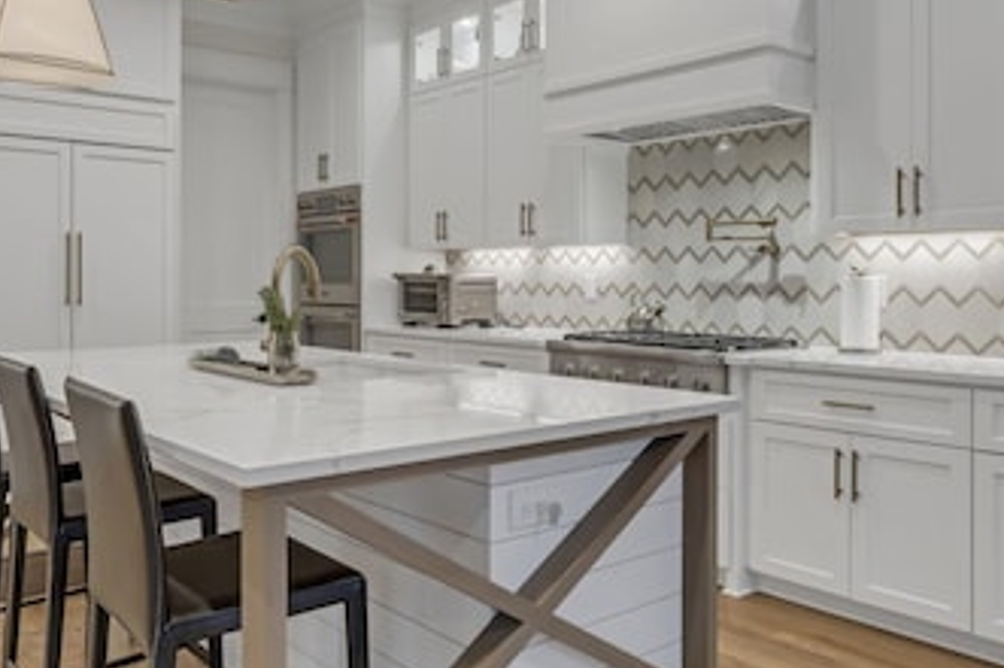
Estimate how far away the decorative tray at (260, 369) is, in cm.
286.1
